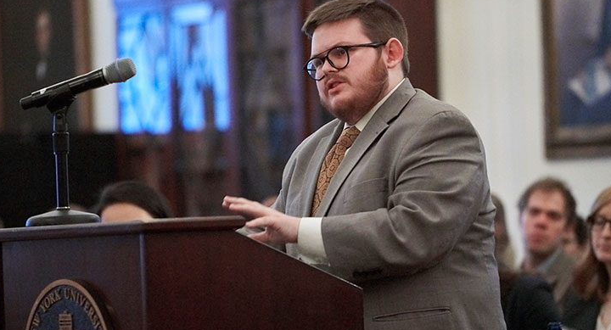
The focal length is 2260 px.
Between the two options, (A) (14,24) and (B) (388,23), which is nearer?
(B) (388,23)

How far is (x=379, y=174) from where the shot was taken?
18.4ft

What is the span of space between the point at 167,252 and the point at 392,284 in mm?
1027

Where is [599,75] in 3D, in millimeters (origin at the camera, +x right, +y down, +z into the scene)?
(1964, -601, 15085)

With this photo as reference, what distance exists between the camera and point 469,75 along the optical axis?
1644 cm

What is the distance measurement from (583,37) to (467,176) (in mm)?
10021

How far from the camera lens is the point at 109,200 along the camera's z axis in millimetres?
8836

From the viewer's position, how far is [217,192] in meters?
19.9

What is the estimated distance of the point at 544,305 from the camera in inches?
337

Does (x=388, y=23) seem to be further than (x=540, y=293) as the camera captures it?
No

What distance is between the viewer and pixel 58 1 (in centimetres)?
2226

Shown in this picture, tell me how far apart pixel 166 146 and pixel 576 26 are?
19.7 ft

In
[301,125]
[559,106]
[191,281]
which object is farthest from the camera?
[301,125]

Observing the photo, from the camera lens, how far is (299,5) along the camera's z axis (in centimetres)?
1820

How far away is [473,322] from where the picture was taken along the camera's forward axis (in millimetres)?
5466

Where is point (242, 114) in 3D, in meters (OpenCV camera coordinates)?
(-0.54, -0.43, 19.23)

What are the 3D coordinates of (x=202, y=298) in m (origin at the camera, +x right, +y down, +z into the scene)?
(-0.21, 0.27, 4.58)

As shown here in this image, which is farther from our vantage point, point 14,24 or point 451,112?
point 14,24

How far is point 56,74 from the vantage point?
22138 millimetres

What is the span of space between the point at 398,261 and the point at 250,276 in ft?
1.89

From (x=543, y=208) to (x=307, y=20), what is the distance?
617 centimetres

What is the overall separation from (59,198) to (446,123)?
967 mm

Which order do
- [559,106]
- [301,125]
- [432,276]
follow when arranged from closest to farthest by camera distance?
[432,276] < [559,106] < [301,125]
